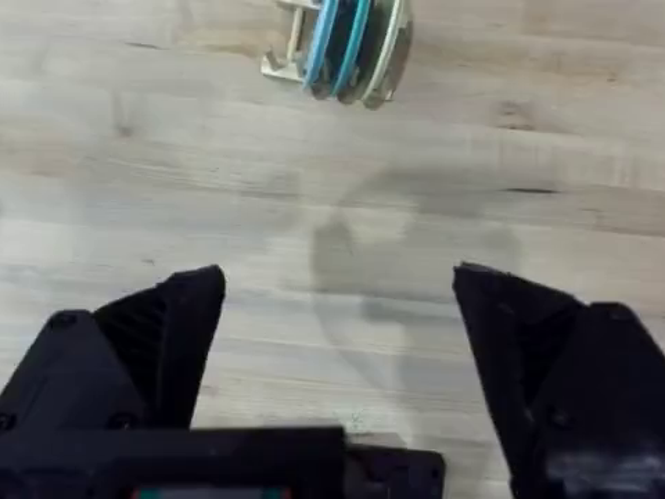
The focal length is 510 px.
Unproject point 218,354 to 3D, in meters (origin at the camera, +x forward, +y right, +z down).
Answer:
(0.521, -0.117, 0.107)

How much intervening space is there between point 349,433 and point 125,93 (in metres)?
0.41

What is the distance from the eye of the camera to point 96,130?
0.50 metres

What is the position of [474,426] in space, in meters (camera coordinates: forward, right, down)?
(0.524, 0.146, 0.182)

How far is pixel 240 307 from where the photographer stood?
516 mm

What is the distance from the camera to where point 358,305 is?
514mm

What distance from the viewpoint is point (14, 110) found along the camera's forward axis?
500 millimetres

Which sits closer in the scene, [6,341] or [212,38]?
[212,38]

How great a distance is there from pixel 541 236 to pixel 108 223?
0.43 metres

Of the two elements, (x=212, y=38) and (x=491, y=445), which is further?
(x=491, y=445)

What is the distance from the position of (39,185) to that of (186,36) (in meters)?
0.21

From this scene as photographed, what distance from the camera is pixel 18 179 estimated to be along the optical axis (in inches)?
19.94

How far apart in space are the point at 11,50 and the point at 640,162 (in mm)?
628

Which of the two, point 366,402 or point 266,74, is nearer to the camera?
point 266,74

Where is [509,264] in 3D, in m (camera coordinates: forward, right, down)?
(0.508, 0.177, 0.015)

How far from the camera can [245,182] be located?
0.50 m

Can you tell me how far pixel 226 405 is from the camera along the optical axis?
525mm

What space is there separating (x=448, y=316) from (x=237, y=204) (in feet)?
0.79

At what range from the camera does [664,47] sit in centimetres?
48.6

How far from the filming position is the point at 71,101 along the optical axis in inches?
19.62

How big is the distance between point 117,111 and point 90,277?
0.17m
